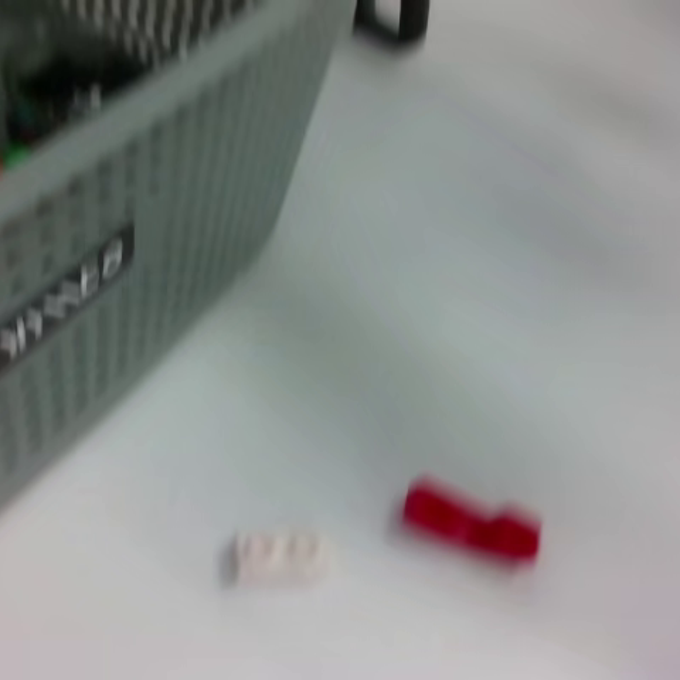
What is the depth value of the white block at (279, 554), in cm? 29.4
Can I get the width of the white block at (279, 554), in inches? 0.7
